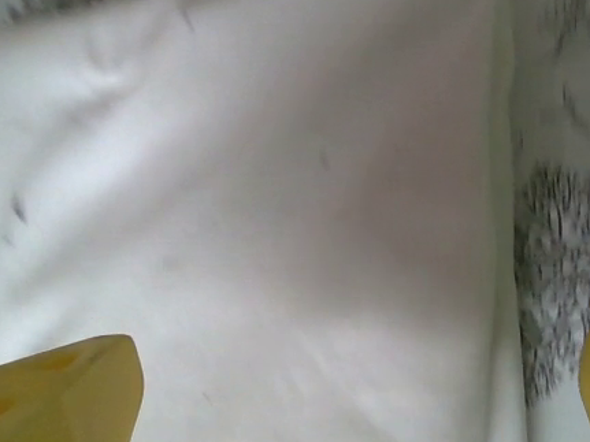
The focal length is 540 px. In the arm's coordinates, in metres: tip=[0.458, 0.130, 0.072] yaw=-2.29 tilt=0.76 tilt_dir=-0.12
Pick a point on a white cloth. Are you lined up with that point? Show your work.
White cloth: at (233, 174)
Spot straight below the gripper: (421, 332)
Gap right in the image ≈ -0.047 m
Gap up in the image ≈ 0.039 m
Image right, in the arm's axes = (cos(yaw), sin(yaw)) = (cos(-2.29), sin(-2.29)) = (-0.659, -0.752)
Image up, in the arm's axes = (-sin(yaw), cos(yaw)) = (0.752, -0.659)
Move = gap right × image right + gap up × image up = -0.047 × (-0.659, -0.752) + 0.039 × (0.752, -0.659) = (0.060, 0.010) m
New position = tip + move = (0.458, 0.130) + (0.060, 0.010) = (0.518, 0.140) m
Distance to move = √(0.060² + 0.010²) = 0.061 m
Lined up (within 0.02 m)? 0.061 ≥ 0.02, so no
